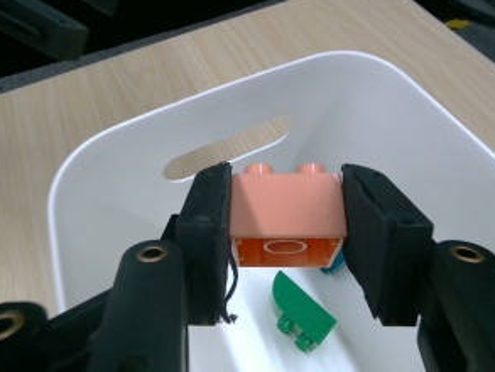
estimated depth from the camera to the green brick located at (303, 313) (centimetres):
22.8
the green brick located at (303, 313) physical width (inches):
1.7
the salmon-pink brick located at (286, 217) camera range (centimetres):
9.6
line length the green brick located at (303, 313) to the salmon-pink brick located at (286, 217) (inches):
6.1
